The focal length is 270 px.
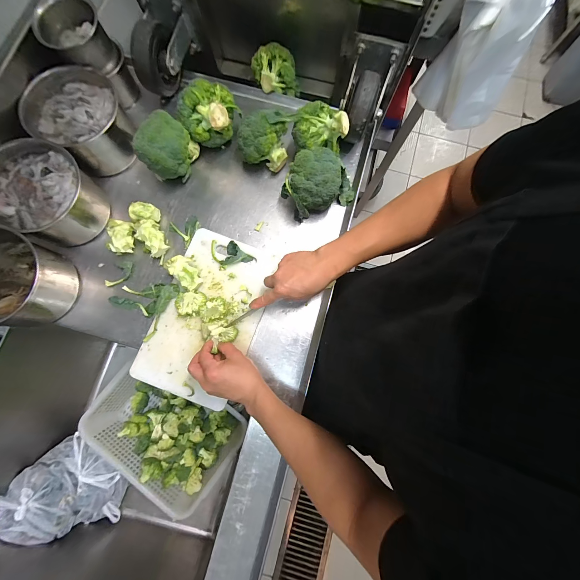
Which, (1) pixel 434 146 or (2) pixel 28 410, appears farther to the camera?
(1) pixel 434 146

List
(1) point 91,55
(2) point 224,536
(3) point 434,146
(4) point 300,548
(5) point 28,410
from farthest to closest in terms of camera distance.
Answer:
(3) point 434,146, (4) point 300,548, (5) point 28,410, (1) point 91,55, (2) point 224,536

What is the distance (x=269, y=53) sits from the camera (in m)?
0.603

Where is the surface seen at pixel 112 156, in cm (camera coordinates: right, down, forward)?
(-38.6, -29.0, 58.0)

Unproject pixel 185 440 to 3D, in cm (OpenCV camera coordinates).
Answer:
(-30.7, 44.1, 78.2)

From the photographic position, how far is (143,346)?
1.715 feet

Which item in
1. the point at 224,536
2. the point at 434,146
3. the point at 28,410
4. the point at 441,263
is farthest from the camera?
the point at 434,146

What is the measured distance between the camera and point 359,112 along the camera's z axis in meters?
0.528

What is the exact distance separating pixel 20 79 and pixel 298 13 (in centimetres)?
61.1

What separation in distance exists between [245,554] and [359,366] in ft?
1.473

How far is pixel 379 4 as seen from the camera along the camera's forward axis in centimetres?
47.4

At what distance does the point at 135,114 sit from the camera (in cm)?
65.4

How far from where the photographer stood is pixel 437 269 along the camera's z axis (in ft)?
0.767

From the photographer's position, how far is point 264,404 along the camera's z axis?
419 mm

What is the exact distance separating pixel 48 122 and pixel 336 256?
0.623 metres

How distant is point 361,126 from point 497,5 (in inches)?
13.67

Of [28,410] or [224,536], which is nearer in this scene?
[224,536]

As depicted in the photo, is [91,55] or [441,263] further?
[91,55]

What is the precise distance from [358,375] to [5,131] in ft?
2.627

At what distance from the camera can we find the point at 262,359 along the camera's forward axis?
53.7 centimetres

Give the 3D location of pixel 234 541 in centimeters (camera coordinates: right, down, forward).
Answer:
(-9.9, 44.9, 47.5)

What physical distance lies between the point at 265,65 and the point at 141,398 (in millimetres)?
951

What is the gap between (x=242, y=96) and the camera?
648mm
